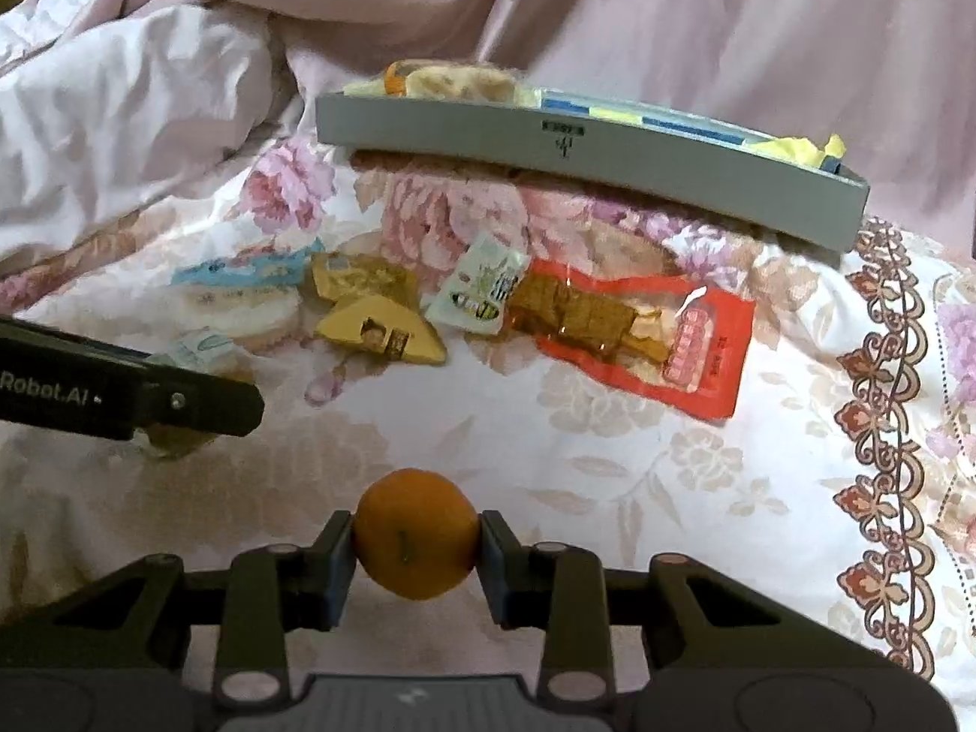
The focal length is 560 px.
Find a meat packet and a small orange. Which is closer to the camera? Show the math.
Meat packet: at (664, 338), depth ≈ 25.1 cm
Small orange: at (417, 528), depth ≈ 12.5 cm
Depths: 12.5 < 25.1
Closer: small orange
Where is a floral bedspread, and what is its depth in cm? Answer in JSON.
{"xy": [851, 491], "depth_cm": 18.5}
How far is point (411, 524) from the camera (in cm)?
12.6
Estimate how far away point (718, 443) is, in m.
0.213
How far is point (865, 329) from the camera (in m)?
0.206
